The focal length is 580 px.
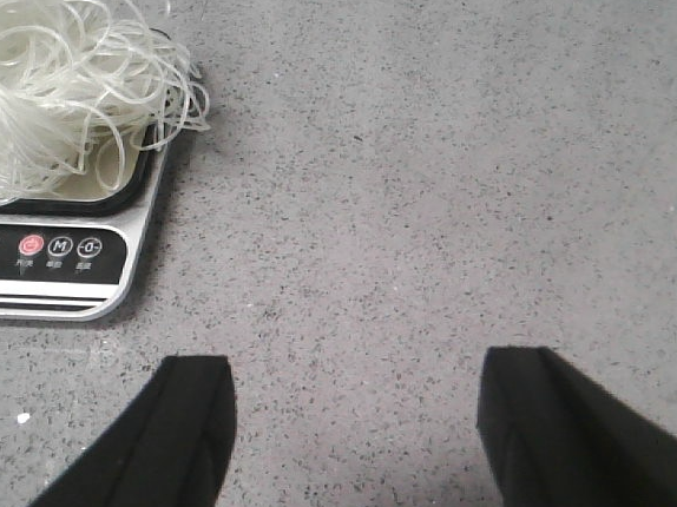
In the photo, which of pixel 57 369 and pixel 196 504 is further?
pixel 57 369

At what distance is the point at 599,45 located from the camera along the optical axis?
0.429m

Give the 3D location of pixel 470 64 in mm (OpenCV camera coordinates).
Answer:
(95, -136, 415)

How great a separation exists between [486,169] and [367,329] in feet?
0.441

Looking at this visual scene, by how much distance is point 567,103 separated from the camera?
394 millimetres

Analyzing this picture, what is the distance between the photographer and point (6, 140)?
266mm

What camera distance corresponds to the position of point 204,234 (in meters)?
0.327

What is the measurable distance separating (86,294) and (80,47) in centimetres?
11.6

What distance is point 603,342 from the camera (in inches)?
11.60

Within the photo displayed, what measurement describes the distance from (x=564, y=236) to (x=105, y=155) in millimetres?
258

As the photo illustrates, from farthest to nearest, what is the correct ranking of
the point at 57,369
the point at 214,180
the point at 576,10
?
the point at 576,10 > the point at 214,180 > the point at 57,369

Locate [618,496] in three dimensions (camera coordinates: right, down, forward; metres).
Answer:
(0.035, 0.030, 0.074)

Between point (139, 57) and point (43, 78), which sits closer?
point (43, 78)

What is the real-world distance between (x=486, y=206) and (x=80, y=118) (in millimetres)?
225

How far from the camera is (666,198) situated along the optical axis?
1.141 feet

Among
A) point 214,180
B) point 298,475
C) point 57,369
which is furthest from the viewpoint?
point 214,180

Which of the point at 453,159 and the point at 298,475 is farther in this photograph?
the point at 453,159

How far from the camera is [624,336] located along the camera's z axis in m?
0.297

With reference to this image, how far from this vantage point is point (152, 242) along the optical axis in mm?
323

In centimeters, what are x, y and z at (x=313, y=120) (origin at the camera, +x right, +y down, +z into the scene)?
(-1.7, -8.7, 38.0)

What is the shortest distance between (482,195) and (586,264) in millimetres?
70

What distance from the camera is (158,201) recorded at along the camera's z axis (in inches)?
13.37

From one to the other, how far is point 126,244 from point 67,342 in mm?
55
